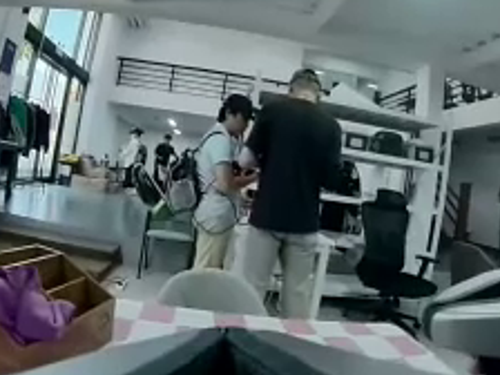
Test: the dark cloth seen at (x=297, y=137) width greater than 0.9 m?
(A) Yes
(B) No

(B) No

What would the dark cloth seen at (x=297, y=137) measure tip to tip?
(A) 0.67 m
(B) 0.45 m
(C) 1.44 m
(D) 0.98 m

(A) 0.67 m

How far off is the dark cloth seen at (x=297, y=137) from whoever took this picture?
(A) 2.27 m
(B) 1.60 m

(B) 1.60 m

